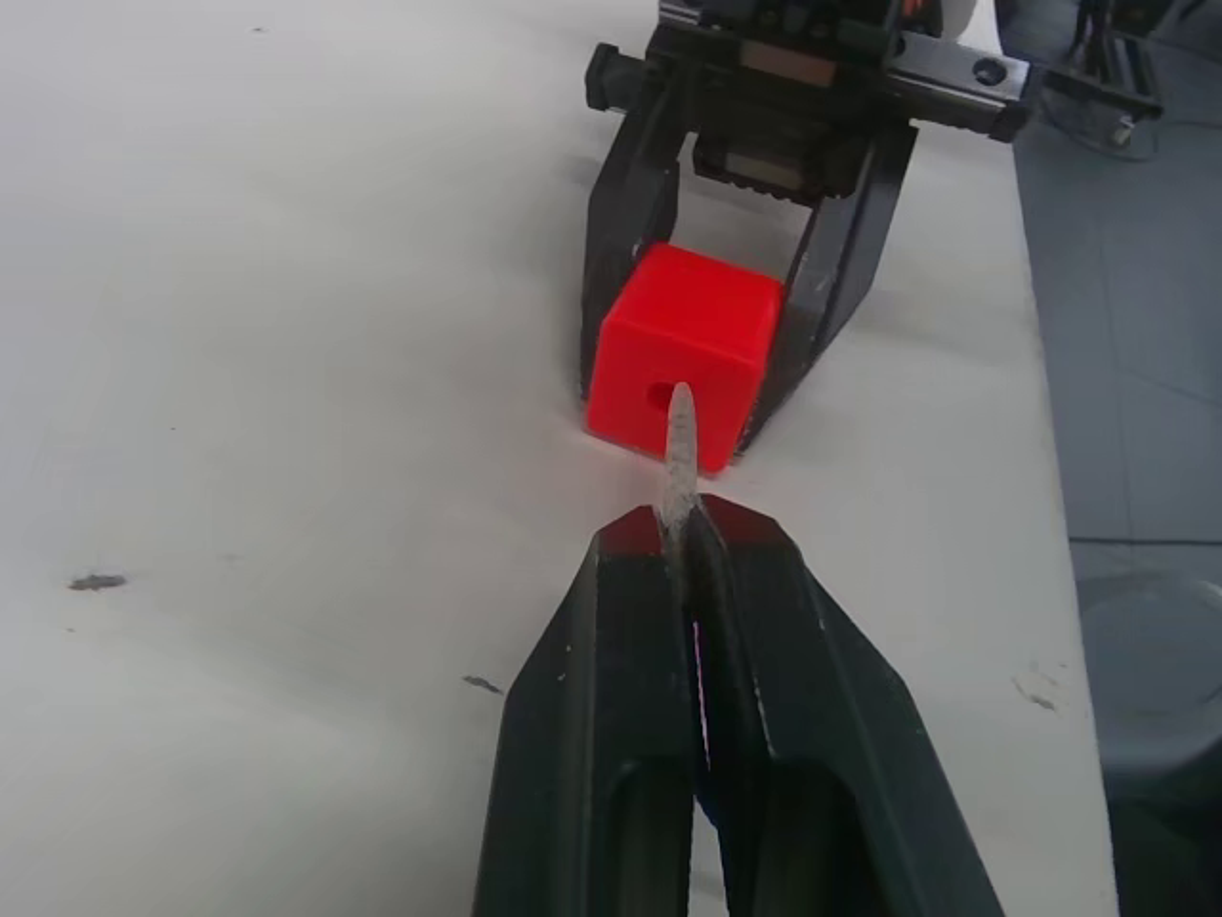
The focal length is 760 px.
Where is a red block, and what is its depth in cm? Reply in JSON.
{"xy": [694, 316], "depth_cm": 13.4}
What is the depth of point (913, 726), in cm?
6.2
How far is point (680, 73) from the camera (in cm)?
15.7
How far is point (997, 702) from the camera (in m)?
0.130
